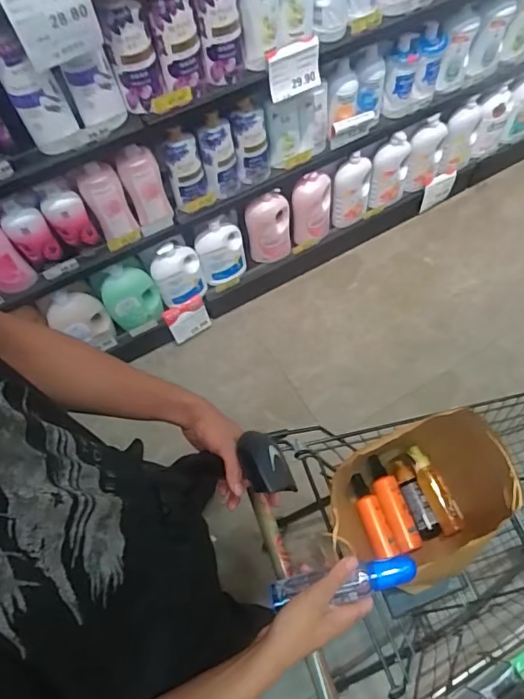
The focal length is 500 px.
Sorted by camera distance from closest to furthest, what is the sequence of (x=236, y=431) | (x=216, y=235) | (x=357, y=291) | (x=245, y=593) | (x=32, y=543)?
1. (x=32, y=543)
2. (x=236, y=431)
3. (x=245, y=593)
4. (x=216, y=235)
5. (x=357, y=291)

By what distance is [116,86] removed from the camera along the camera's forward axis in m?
1.20

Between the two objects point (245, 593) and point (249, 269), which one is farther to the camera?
point (249, 269)

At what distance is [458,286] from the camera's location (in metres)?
1.91

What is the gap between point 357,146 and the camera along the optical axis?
169.3 centimetres

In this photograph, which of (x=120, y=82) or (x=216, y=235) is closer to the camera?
(x=120, y=82)

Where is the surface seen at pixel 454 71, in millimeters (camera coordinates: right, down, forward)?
(649, -908, 1697)

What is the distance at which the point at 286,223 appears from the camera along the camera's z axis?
1767 mm

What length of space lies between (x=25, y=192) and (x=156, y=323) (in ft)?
1.92

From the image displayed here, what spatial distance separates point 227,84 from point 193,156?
0.22 meters

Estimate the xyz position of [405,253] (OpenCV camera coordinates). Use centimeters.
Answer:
(58.6, -37.7, 200.6)

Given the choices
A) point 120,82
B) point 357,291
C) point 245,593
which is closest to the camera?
point 120,82

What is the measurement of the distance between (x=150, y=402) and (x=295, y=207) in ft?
4.02

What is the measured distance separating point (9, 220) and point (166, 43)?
1.870 feet

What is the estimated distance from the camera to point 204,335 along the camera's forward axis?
1929 millimetres

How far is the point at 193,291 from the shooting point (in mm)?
1765

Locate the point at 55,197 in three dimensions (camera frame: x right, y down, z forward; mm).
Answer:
(-505, -369, 1352)

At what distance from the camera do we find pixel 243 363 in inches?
72.81

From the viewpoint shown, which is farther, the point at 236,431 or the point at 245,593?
the point at 245,593

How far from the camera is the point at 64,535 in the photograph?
38.2 centimetres

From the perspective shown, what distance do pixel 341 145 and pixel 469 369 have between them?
2.866 feet

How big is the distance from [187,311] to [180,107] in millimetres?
683

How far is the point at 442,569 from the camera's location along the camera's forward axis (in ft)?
2.57
